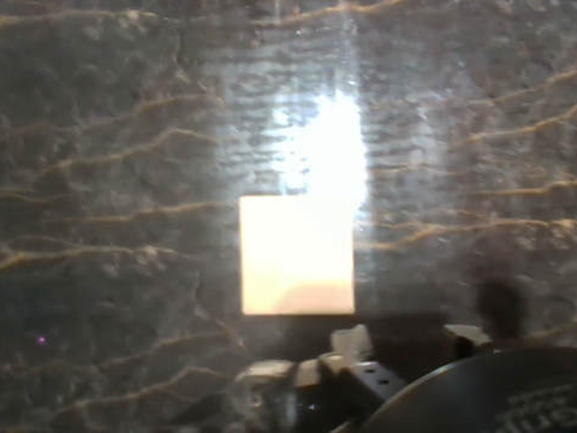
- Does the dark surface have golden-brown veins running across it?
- Yes, golden-brown veins run across the dark surface.
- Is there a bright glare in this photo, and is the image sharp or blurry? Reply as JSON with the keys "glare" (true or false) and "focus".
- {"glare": true, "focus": "blurry"}
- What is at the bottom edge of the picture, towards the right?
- Part of a robot gripper
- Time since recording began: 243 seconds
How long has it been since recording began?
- It has been 243 seconds since recording began.
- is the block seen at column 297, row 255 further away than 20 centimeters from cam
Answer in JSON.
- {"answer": true}
